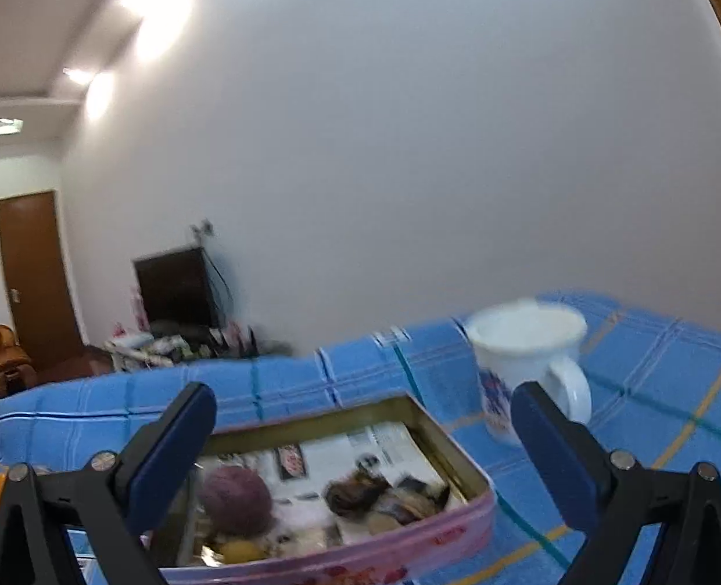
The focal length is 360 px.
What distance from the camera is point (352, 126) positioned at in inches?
49.02

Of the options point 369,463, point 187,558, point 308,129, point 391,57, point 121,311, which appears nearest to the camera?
point 187,558

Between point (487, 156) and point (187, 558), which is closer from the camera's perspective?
point (187, 558)

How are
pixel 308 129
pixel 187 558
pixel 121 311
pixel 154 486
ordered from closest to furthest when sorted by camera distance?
1. pixel 154 486
2. pixel 187 558
3. pixel 308 129
4. pixel 121 311

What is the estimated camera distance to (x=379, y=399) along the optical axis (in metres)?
0.30

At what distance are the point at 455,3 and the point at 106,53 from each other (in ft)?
9.65

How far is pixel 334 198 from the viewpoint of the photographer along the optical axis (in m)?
1.36

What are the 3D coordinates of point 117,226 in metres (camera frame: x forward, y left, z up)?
(2.347, 1.958, 0.518)

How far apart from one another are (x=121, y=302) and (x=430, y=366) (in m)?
3.06

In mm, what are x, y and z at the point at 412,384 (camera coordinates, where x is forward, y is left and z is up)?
(343, -52, -91)

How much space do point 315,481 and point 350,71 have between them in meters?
1.37

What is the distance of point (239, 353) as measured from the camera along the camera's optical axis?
1498mm

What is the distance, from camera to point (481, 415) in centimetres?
31.0

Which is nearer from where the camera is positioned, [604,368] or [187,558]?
[187,558]

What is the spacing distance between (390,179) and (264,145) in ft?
2.09

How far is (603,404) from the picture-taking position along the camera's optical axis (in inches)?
9.89

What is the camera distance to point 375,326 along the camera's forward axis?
1.41 m

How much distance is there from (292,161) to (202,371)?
123.4 cm

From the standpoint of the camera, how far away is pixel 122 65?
6.504 feet

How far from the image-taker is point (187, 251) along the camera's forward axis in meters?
1.69

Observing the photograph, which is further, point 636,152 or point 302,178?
point 302,178

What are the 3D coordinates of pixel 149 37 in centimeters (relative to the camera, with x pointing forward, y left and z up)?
(175.1, 155.1, 185.2)

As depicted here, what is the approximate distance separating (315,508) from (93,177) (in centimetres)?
354.4
